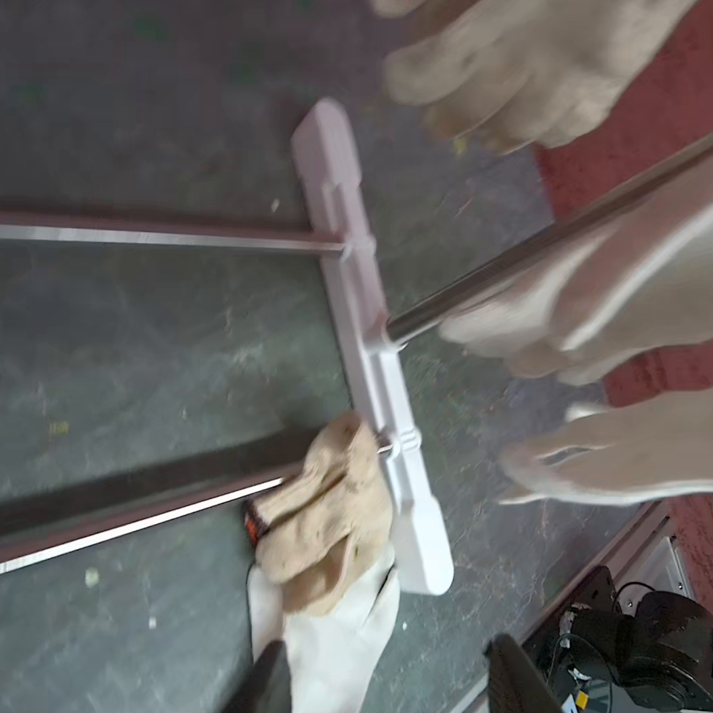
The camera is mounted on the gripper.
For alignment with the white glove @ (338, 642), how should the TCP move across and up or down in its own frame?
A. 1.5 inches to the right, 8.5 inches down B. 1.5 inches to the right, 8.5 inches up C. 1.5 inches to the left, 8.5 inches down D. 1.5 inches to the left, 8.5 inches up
C
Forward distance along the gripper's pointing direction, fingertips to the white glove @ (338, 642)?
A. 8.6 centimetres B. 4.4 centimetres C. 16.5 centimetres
C
